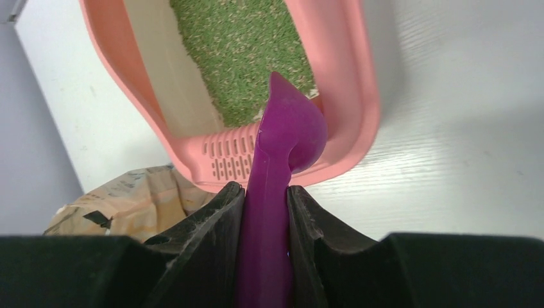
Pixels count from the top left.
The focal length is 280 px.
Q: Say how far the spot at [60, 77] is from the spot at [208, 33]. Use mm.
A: ~527 mm
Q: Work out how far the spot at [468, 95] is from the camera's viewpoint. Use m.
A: ~0.254 m
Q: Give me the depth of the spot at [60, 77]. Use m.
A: ~0.679 m
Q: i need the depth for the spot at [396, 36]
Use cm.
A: ~27.2 cm
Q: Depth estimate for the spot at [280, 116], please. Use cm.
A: ~18.1 cm
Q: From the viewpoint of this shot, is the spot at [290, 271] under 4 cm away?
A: No
